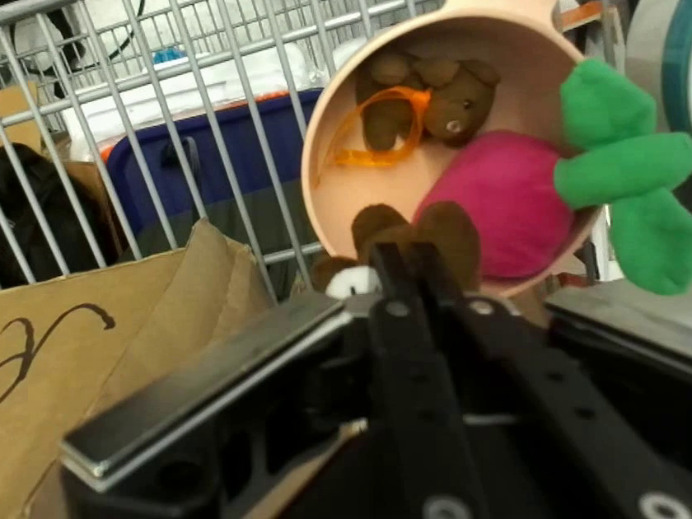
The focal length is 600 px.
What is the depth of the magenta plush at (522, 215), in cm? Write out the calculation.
True span ~ 5.5 cm
Edge pixels: (454, 158), (561, 248)
Span in pixels = sqrt((561 - 454)**2 + (248 - 158)**2) = 140 px
Distance = focal length * true span / span in pixels = 600 * 5.5 / 140 = 23.6 cm
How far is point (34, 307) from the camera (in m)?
0.284
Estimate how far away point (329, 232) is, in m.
0.249
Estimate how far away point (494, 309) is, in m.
0.133
